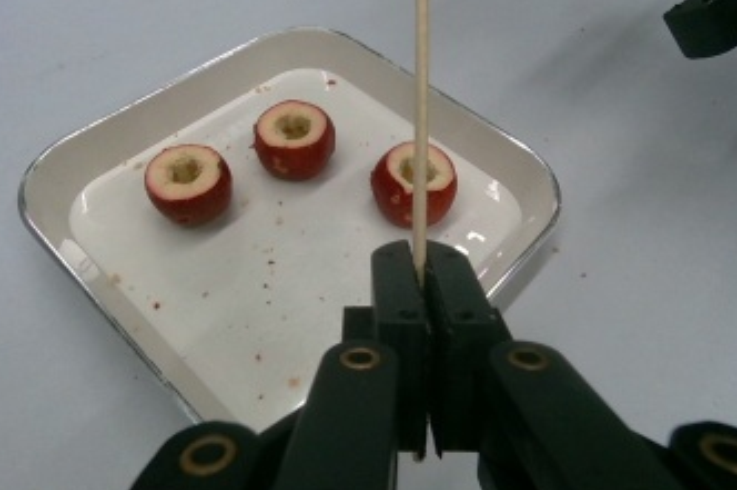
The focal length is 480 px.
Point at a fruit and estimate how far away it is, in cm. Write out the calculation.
Position in the image: (294, 129)
Endpoints: (294, 100), (294, 180)
Span in pixels = 180 - 100 = 80 px
Physical span ≈ 3.1 cm
Distance = focal length × physical span / span in pixels = 480 × 3.1 / 80 = 18.6 cm
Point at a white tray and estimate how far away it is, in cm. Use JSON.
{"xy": [220, 293], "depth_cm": 16.2}
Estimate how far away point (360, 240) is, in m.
0.177
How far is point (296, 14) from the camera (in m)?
0.259
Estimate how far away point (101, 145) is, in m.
0.182
